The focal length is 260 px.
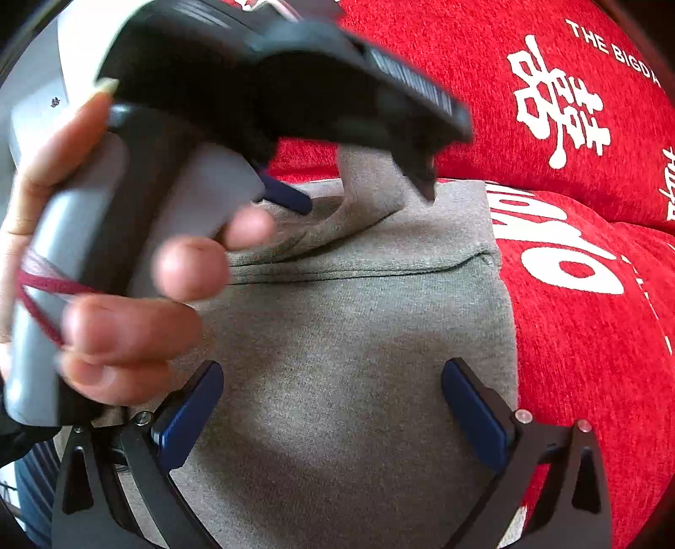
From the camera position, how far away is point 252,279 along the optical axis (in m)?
0.17

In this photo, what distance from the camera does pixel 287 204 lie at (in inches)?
7.17

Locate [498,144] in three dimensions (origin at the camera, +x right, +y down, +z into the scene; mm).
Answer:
(215, -185, 243)

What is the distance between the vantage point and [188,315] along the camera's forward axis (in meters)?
0.07

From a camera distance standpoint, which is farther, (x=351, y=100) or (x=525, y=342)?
(x=525, y=342)

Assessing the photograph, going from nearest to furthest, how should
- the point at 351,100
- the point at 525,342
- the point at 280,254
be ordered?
the point at 351,100, the point at 525,342, the point at 280,254

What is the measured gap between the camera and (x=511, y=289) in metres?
0.14

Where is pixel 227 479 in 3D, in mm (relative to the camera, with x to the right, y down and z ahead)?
(-46, 84, 85)

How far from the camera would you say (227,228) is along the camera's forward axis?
0.09 meters

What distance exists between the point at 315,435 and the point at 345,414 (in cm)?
1.6

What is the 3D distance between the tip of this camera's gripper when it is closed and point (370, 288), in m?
0.05

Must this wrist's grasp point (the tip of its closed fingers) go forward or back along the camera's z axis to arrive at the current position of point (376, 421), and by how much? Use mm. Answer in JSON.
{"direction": "back", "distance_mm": 33}

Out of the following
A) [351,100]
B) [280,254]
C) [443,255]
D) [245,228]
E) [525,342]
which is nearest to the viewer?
[351,100]

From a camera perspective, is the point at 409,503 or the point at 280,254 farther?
the point at 280,254

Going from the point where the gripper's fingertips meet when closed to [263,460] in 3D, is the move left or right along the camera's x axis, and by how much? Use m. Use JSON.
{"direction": "left", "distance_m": 0.030}

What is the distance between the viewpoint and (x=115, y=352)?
0.161ft

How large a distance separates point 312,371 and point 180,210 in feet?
0.29

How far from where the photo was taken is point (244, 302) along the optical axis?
16.4 centimetres

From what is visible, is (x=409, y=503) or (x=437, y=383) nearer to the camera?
(x=409, y=503)

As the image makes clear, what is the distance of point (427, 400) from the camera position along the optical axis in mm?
98

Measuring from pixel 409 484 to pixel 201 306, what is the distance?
0.553ft

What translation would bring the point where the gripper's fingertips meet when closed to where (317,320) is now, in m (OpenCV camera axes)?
(-0.009, -0.019, 0.013)

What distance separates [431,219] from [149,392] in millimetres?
203

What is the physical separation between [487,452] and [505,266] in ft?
0.46

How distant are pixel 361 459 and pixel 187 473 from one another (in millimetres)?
84

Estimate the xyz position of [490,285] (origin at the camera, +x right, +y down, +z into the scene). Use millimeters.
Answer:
(89, -2, 126)

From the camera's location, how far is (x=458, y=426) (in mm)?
86
